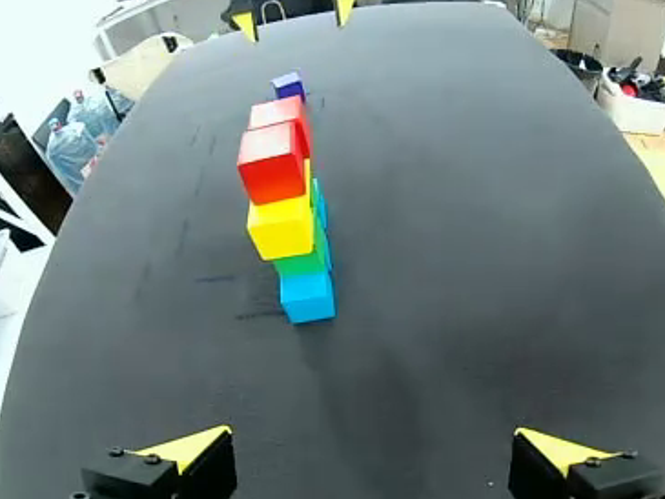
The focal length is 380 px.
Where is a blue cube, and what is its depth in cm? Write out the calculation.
Location: (306, 294)
Opposite edges: (281, 300), (333, 295)
Size in the image = √((333 − 281)² + (300 − 295)²) = 52 px
True size ≈ 3.4 cm
Distance = focal length × true size / size in the image = 380 × 3.4 / 52 = 24.8 cm
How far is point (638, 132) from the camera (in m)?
1.485
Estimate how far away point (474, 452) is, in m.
0.206
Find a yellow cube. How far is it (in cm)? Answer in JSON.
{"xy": [277, 226], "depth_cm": 19.7}
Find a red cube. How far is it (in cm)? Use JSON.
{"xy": [270, 162], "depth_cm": 18.2}
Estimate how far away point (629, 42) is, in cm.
128.1
